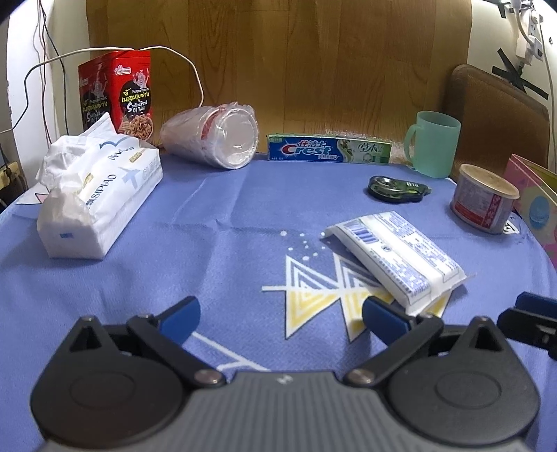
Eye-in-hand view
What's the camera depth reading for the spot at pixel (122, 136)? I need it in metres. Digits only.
0.243
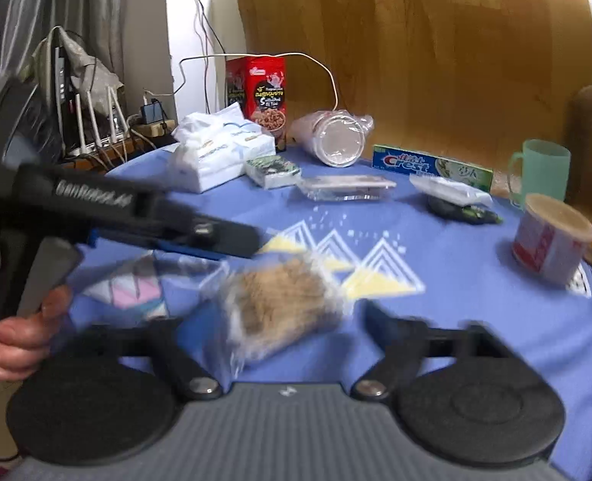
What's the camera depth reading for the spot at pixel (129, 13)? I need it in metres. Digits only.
0.568
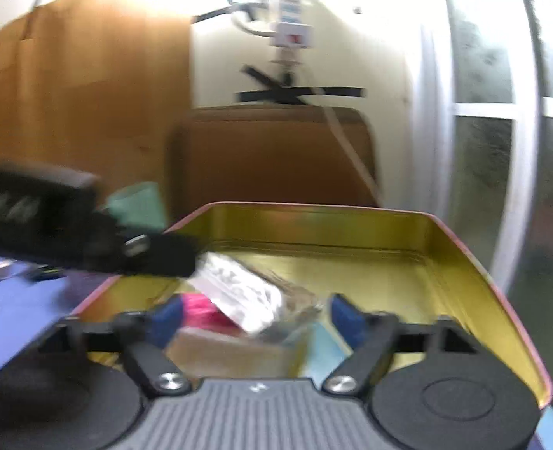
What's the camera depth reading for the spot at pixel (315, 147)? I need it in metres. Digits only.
0.493
